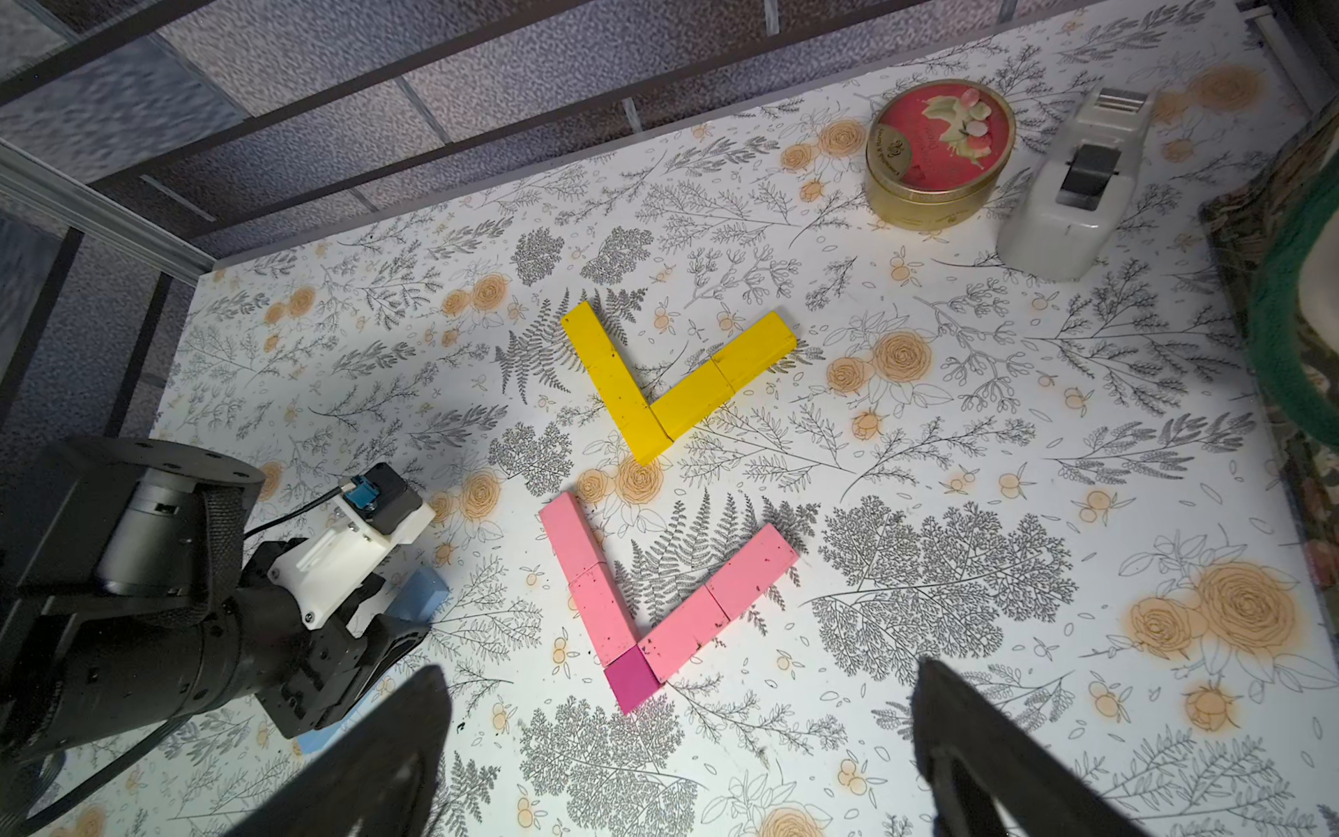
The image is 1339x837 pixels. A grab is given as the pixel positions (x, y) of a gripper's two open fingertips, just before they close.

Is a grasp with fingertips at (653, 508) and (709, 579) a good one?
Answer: No

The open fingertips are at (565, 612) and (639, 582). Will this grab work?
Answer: Yes

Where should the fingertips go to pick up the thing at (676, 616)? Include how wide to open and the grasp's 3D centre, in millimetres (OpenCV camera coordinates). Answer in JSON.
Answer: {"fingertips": [[663, 586], [701, 693]], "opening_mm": 69, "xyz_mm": [4, 141, 329]}

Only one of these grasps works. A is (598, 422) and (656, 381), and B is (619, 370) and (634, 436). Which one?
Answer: A

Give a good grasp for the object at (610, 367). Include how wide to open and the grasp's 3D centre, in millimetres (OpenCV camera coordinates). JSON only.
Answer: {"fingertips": [[587, 393], [637, 361]], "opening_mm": 51, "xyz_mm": [-55, -36, 408]}

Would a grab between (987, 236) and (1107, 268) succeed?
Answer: No

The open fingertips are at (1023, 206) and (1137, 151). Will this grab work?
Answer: No

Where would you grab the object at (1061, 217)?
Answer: [[1018, 172], [1142, 196]]

